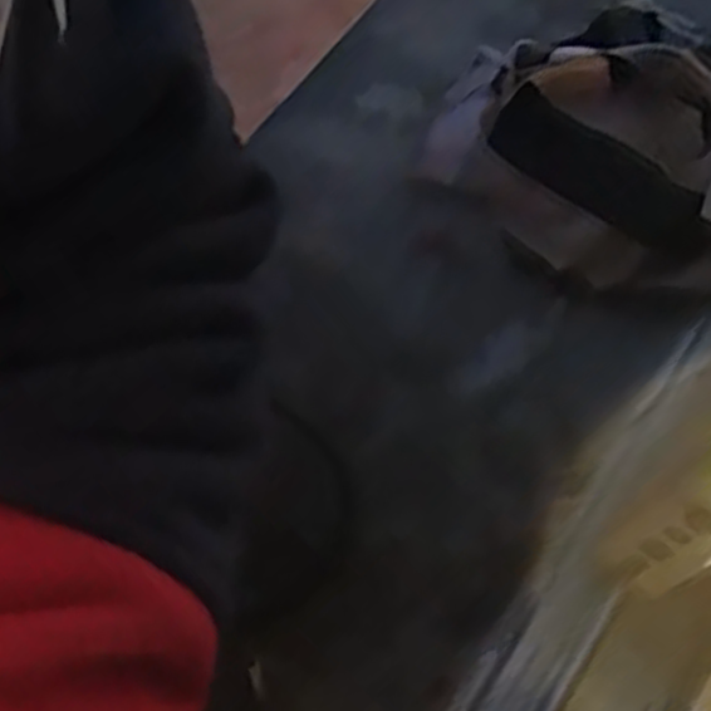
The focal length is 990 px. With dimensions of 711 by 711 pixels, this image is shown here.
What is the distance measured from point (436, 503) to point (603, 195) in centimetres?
13.6

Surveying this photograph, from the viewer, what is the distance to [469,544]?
1.136 feet

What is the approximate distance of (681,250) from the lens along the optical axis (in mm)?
398

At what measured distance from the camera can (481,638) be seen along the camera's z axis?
0.327m

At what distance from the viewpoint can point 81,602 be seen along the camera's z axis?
0.202 meters

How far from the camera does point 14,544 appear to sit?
205 mm

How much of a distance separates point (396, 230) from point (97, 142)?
8.08 inches

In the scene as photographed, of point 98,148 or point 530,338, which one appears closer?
point 98,148

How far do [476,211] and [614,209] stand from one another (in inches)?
2.08

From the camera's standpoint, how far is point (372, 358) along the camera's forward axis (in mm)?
388

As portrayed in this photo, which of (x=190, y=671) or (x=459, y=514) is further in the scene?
(x=459, y=514)

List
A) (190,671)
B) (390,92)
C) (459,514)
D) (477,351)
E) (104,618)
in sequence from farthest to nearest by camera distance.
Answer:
(390,92) → (477,351) → (459,514) → (190,671) → (104,618)

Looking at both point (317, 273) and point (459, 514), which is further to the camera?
point (317, 273)

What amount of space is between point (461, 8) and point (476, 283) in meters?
0.158

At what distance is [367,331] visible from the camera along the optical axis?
0.395m

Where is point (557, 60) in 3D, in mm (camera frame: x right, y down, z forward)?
(75, -111, 416)

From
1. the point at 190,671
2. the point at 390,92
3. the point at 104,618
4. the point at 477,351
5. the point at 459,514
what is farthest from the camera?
the point at 390,92

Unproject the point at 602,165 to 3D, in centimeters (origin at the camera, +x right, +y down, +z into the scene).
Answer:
(9.0, -6.9, 40.0)

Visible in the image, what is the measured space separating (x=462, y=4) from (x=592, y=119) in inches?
5.21

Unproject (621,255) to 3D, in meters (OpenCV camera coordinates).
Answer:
(0.099, -0.036, 0.402)

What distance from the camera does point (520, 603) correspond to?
0.331m

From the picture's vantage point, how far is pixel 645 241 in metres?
0.401

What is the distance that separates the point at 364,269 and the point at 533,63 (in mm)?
106
